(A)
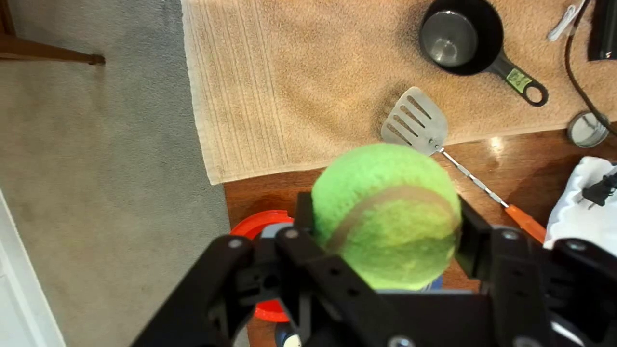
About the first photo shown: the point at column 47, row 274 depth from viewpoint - 141.6 cm
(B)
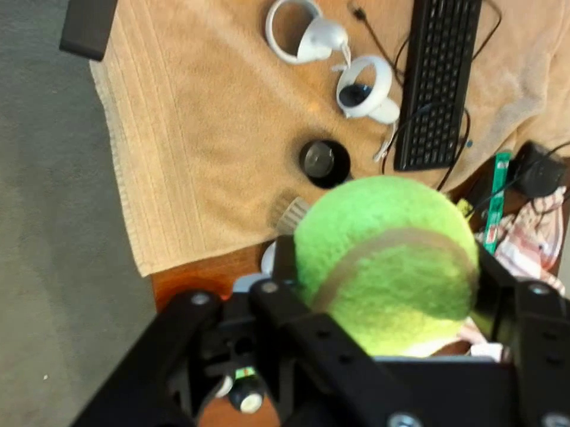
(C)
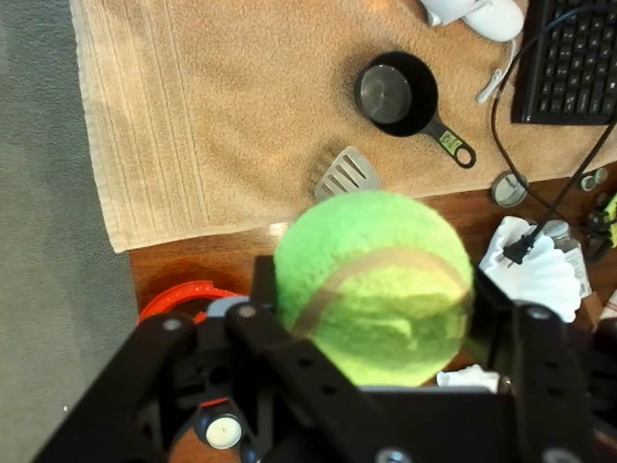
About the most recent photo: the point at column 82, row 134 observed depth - 120.6 cm
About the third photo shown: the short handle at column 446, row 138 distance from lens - 52.5 cm
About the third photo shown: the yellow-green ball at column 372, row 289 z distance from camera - 13.3 cm
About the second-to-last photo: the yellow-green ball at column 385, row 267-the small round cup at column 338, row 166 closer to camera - the yellow-green ball
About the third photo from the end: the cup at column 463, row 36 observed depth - 41.0 cm
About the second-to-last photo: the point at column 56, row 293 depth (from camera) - 147.6 cm
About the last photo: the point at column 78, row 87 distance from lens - 117.5 cm
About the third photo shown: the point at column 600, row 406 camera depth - 12.1 cm
